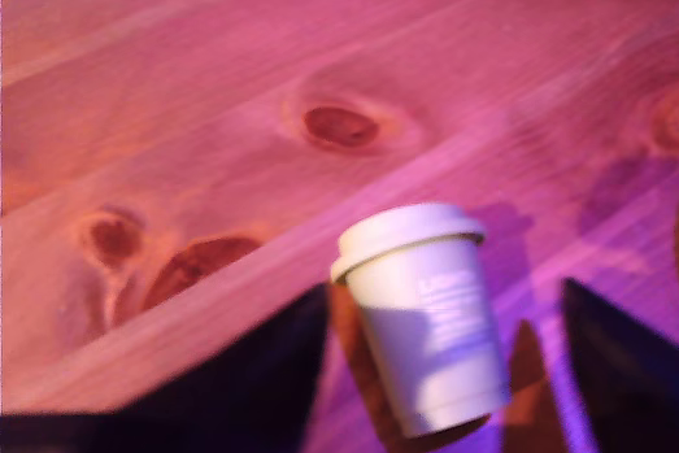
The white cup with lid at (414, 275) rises 34 mm from the table.
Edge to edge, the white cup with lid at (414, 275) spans 26 mm.
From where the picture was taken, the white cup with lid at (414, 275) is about 116 mm away.
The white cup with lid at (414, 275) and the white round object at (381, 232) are 11 mm apart.
